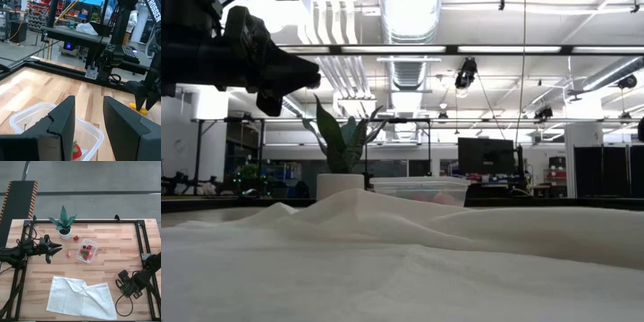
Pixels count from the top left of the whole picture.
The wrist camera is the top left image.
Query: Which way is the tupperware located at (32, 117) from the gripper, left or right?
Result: Left
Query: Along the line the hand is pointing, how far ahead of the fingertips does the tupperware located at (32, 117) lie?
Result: 20.2 cm
